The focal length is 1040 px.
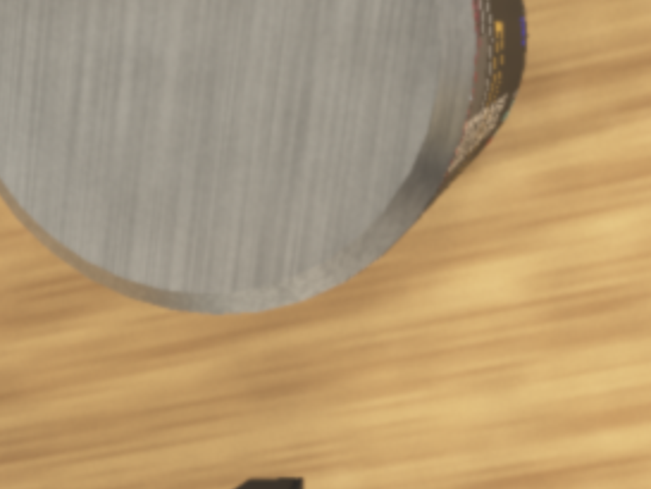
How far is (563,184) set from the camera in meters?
0.236

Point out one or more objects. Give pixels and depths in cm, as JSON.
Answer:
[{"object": "can", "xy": [225, 34], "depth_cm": 13.5}]

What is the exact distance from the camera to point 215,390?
0.269 m

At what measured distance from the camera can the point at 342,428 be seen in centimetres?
26.3

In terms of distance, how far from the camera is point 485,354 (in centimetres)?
25.0
